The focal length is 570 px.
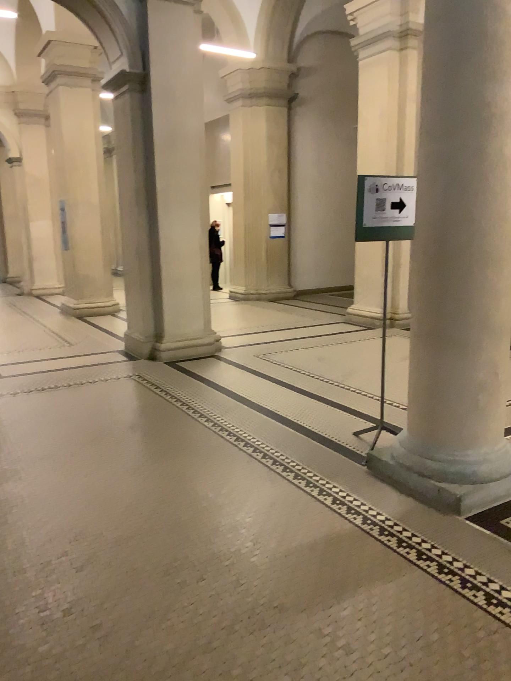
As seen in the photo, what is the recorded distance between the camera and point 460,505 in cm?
300

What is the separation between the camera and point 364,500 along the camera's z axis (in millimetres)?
3152

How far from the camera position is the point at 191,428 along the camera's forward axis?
4.34m

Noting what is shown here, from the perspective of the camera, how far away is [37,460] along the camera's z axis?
3.76 m

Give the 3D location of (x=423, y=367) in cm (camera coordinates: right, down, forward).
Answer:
(97, 20, 324)

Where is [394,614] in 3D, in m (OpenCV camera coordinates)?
(0.55, 1.11, 2.22)

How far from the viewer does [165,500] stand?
3188 mm

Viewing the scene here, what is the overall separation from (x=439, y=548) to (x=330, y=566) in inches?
21.5

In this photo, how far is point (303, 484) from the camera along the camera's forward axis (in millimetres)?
3371

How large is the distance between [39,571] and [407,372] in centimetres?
218

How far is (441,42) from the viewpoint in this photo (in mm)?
2908

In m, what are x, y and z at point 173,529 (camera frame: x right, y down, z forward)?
(-0.41, 1.00, 2.88)

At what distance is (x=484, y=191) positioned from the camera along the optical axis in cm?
284

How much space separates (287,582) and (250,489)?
2.95 ft

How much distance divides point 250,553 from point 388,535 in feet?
2.29

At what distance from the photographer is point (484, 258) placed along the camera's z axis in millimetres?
2906

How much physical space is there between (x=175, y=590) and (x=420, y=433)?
1662 mm

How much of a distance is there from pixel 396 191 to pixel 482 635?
249 cm

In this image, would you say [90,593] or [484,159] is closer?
[90,593]
